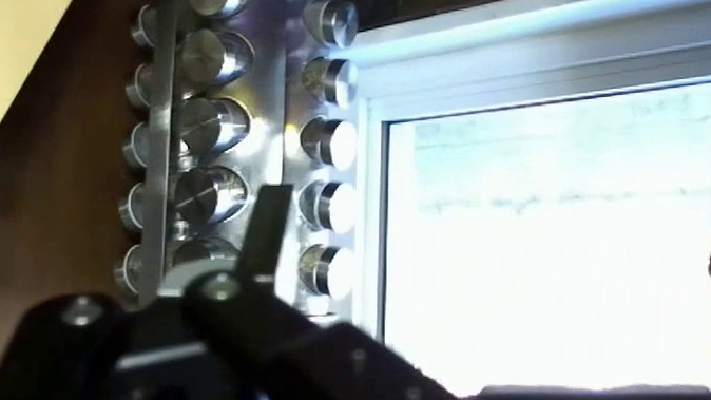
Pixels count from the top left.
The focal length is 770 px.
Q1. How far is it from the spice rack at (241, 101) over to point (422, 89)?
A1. ~0.196m

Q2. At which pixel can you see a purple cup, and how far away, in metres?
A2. Not found

